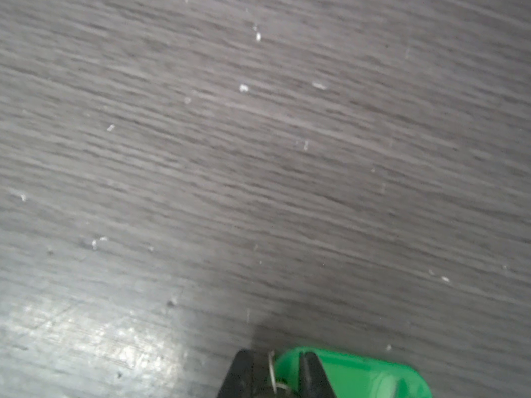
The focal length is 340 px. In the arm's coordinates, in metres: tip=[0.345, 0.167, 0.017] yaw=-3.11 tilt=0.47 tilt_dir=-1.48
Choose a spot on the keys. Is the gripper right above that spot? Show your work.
Keys: at (359, 397)
Spot straight below the gripper: (273, 363)
Gap right in the picture ~ 0.025 m
Gap up in the picture ~ -0.009 m
Picture right, in the arm's axes = (cos(yaw), sin(yaw)) = (cos(-3.11), sin(-3.11)) = (-1.000, -0.032)
Picture up, in the arm's axes = (-sin(yaw), cos(yaw)) = (0.032, -1.000)
Move = gap right * picture right + gap up * picture up = 0.025 * (-1.000, -0.032) + (-0.009) * (0.032, -1.000) = (-0.025, 0.008) m
Target = tip + move = (0.345, 0.167) + (-0.025, 0.008) = (0.320, 0.175) m
Length of the move = sqrt((-0.025)**2 + 0.008**2) = 0.026 m
Lined up (within 0.02 m)? 0.026 >= 0.02, so no
